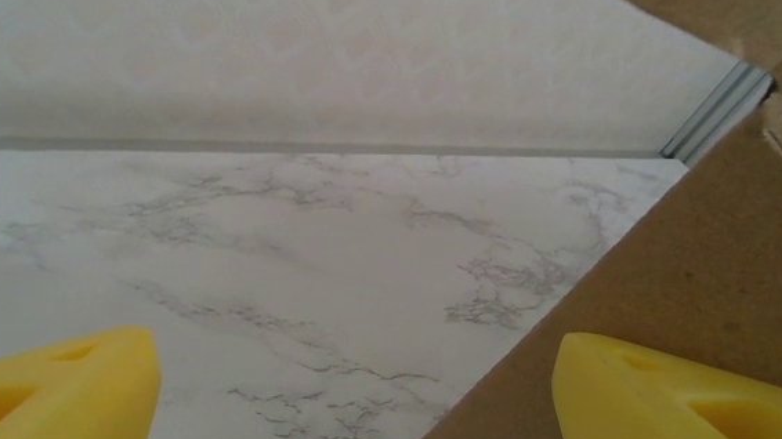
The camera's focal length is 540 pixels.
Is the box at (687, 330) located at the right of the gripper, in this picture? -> yes
